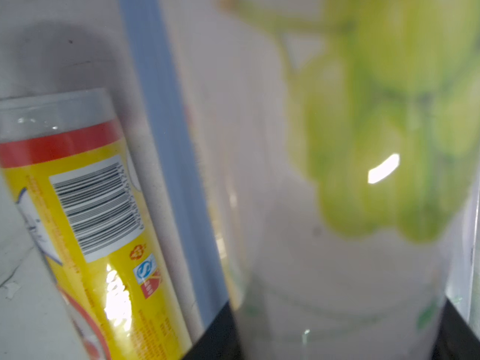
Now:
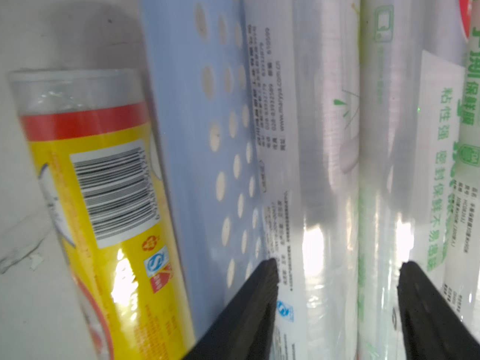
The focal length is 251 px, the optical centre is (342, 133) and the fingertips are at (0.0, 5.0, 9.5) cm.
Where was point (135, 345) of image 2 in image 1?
[132, 350]
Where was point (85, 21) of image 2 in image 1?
[45, 43]
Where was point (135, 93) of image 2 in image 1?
[107, 111]
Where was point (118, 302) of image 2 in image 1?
[111, 311]
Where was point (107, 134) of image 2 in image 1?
[83, 153]
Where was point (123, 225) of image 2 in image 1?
[109, 238]
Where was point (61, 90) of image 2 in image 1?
[33, 115]
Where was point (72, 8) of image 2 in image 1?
[29, 32]
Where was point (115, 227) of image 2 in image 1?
[101, 240]
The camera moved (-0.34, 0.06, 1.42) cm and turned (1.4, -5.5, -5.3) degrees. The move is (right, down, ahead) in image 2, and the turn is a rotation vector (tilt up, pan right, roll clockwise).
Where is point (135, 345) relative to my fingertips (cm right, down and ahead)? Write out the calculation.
Same point in image 1: (132, 350)
Lens distortion: small, but non-square pixels can throw off triangulation
Estimated depth ≈ 12.1 cm
Right of the camera ≈ -10.0 cm
Down from the camera ≈ 9.7 cm
From the fingertips = (right, down, depth) - fingertips = (-10.0, 9.7, 12.1) - (0.0, 5.0, 9.5) = (-10.0, 4.7, 2.6) cm
If I closed now, would that point be between the fingertips? no
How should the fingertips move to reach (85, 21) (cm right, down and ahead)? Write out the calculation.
Same point in image 1: (45, 43)
Lens distortion: small
With the camera's turn undone = (45, 43) rotated by (-1.4, 5.5, 5.3) degrees = (107, 35)
Disparity in x = 107 - 85 = 22 px
Pixels from centre = 107 - 342 = -235 px
Depth = (focal length * move right - pixels from centre * move ahead) / disparity = (251 * (-0.34) - (-235) * 1.42) / 22 = (-85.34 - (-333.7)) / 22 = 248.36 / 22 = 11.3 cm
Right of the camera ≈ -11.6 cm
Down from the camera ≈ -4.8 cm
From the fingertips = (right, down, depth) - fingertips = (-11.6, -4.8, 11.3) - (0.0, 5.0, 9.5) = (-11.6, -9.8, 1.8) cm
If I closed now, would that point be between the fingertips? no
